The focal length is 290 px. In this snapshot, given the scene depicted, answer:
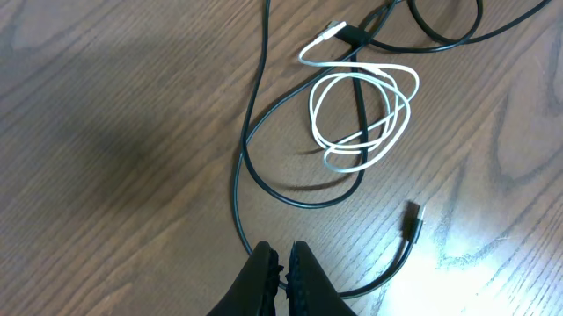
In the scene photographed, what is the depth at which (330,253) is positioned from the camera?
0.855 ft

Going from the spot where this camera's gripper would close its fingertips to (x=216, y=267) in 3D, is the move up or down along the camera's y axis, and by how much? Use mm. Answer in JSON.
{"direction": "down", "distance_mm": 66}

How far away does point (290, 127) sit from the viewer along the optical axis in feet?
0.912

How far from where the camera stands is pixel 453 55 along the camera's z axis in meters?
0.288

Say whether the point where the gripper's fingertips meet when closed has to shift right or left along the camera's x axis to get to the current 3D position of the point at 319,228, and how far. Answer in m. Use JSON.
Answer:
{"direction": "right", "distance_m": 0.035}

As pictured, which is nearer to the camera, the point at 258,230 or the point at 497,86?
the point at 258,230

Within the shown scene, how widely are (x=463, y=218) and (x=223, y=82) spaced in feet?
0.869

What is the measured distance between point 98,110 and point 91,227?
0.114 m

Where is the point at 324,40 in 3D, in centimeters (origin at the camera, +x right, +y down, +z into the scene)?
(4.2, -12.0, 29.1)

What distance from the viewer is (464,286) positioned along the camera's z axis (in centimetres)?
25.6

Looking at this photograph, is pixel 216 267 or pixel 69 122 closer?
pixel 216 267

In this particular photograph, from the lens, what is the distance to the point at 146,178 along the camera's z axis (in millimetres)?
271

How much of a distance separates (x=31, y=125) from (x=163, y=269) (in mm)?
194

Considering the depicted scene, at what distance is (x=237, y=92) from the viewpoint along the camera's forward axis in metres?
0.283

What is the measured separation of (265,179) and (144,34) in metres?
0.196

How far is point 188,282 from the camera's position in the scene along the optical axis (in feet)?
0.843

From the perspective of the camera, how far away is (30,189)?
10.62 inches

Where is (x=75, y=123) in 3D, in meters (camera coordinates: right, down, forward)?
(-0.206, -0.035, 0.279)

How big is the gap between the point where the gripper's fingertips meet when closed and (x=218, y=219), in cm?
18.1

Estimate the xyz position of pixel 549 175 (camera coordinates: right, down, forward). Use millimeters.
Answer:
(255, 16, 271)

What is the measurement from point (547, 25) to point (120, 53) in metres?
0.441

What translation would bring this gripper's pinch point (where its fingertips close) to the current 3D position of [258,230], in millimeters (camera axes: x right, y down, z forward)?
(-22, 33, 168)

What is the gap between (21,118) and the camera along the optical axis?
0.280 metres

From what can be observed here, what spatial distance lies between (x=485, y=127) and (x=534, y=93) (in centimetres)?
6.4
